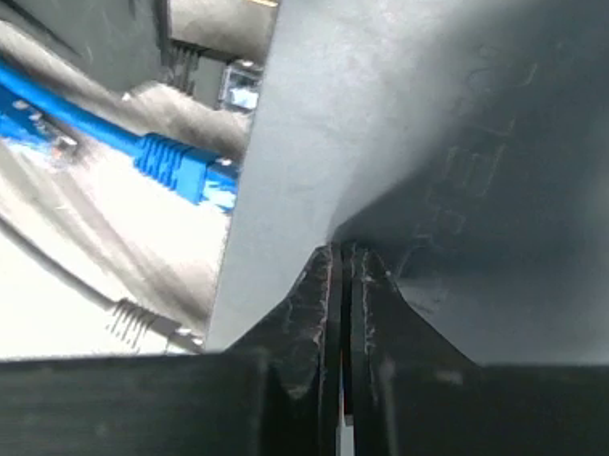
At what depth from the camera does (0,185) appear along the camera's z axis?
218 mm

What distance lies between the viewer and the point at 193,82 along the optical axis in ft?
0.52

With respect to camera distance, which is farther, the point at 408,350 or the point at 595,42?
the point at 595,42

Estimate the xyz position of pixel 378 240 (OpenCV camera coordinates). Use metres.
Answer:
(0.017, 0.003, 0.145)

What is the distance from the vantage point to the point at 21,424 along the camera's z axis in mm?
34

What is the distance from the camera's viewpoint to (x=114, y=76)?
125 millimetres

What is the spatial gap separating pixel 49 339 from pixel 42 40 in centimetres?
15.2

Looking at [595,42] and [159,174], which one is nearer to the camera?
[595,42]

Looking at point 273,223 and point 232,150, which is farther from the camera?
point 232,150

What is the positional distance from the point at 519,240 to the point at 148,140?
4.05 inches

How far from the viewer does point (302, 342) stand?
0.292ft

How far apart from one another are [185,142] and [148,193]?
0.02 meters

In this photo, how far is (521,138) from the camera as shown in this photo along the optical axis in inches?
4.92

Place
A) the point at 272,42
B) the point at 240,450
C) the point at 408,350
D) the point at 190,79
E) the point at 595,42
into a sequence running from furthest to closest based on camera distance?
the point at 190,79, the point at 272,42, the point at 595,42, the point at 408,350, the point at 240,450

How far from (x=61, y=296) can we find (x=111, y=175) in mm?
56

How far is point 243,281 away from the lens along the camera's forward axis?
16.3 centimetres

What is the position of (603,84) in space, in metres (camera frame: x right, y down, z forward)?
(0.058, -0.028, 0.115)

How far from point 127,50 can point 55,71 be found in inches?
3.27

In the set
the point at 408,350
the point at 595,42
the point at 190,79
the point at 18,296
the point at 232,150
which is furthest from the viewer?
the point at 18,296

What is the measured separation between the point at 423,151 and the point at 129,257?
0.12 m

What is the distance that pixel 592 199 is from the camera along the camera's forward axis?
4.93 inches

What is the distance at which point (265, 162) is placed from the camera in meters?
0.15

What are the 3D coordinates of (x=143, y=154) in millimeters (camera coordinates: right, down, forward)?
(-44, -20, 177)
